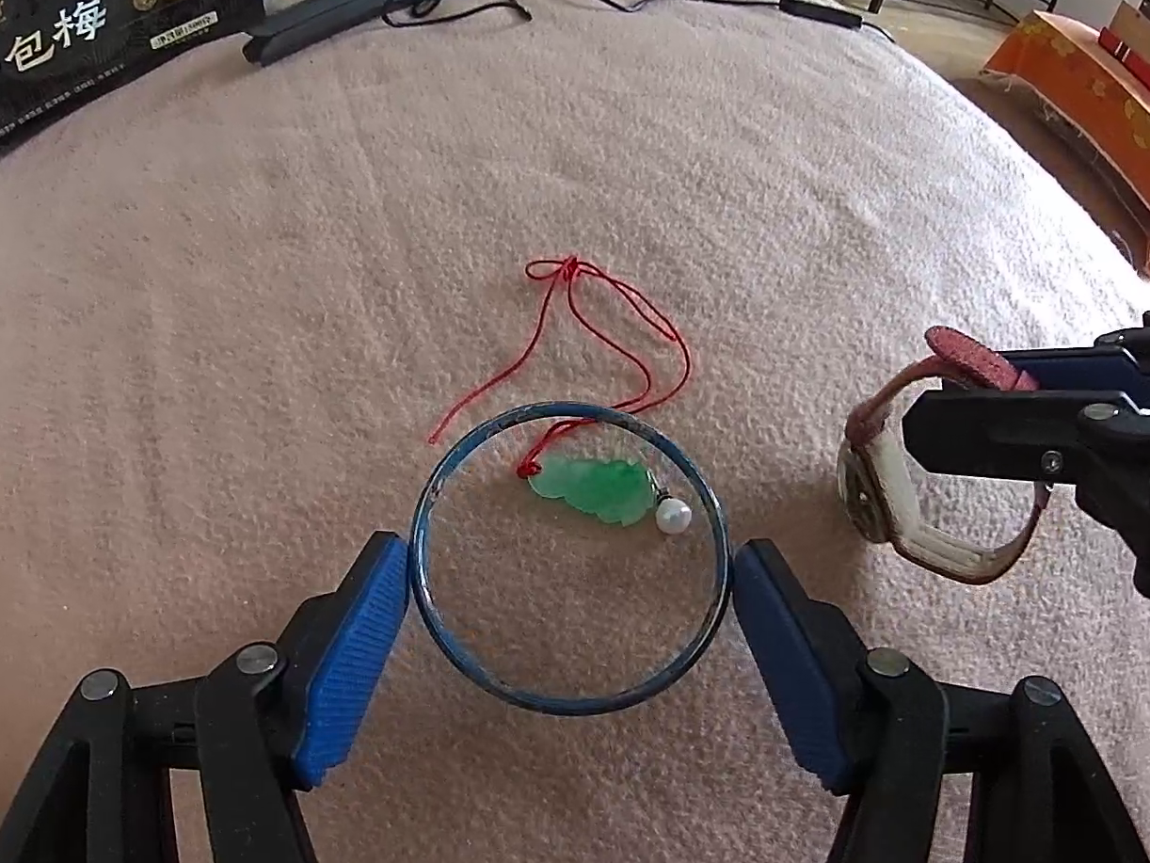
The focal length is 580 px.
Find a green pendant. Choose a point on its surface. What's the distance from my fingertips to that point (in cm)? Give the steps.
Where the fingertips would meet: at (565, 545), depth ~ 13.1 cm
Green pendant: at (614, 491), depth ~ 14.5 cm
Ahead = object depth - fingertip depth = 14.5 - 13.1 = 1.4 cm
Right of the fingertips ~ 1.2 cm
Down from the fingertips ~ -1.0 cm
Distance = sqrt(ahead**2 + right**2 + down**2) = sqrt(1.4**2 + 1.2**2 + (-1.0)**2) = 2.1 cm
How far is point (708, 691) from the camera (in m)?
0.122
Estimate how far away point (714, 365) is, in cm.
16.8
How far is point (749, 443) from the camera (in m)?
0.156
